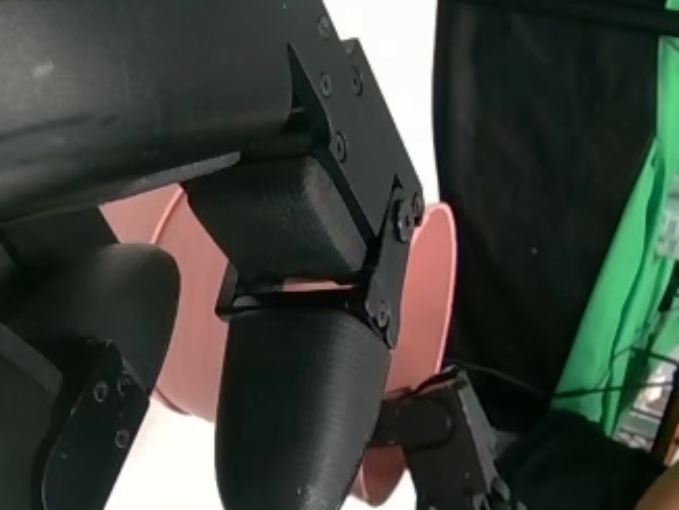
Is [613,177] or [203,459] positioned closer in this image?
[203,459]

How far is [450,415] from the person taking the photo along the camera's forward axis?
0.262 m

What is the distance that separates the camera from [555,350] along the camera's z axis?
1.077 meters

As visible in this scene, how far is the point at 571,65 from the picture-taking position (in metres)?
0.926

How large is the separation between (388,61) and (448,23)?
0.442 m

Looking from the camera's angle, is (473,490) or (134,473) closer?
(473,490)

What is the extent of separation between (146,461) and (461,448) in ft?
0.730

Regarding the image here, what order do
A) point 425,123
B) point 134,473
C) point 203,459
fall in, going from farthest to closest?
point 425,123 → point 203,459 → point 134,473

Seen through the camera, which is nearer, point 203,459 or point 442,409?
point 442,409

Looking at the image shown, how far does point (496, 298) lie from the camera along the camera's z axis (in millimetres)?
1085

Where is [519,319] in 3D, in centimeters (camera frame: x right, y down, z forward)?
(23.4, 8.6, 108.4)

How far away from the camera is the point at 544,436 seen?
3.389ft

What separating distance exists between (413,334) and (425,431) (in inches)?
3.87

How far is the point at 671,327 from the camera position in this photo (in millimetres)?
1453

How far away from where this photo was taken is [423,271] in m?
0.357

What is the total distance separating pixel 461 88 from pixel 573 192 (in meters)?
0.178

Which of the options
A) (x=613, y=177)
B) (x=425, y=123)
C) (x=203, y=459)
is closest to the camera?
(x=203, y=459)

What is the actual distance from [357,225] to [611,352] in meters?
1.039

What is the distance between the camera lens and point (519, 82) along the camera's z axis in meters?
0.957

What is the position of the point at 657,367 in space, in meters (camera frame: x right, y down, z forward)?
(0.545, 0.195, 1.425)

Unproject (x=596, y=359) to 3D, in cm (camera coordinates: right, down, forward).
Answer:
(33.3, 13.6, 107.5)

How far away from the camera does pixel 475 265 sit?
107.8cm

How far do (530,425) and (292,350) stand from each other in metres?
1.009
